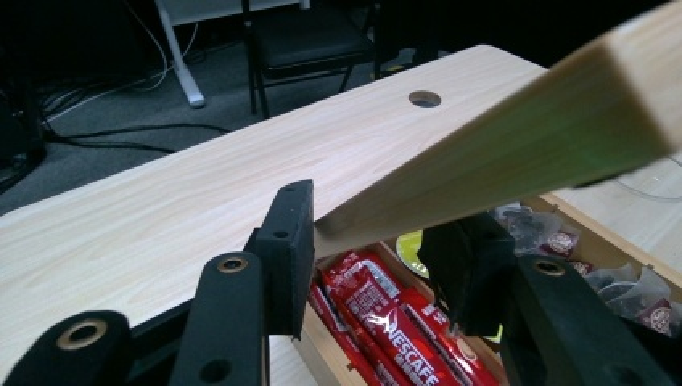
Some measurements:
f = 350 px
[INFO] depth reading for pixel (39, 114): 144 cm
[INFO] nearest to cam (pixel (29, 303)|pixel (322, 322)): Pixel (322, 322)
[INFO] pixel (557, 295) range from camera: 6 cm
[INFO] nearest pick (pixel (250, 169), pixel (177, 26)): Pixel (250, 169)
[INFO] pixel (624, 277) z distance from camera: 25 cm
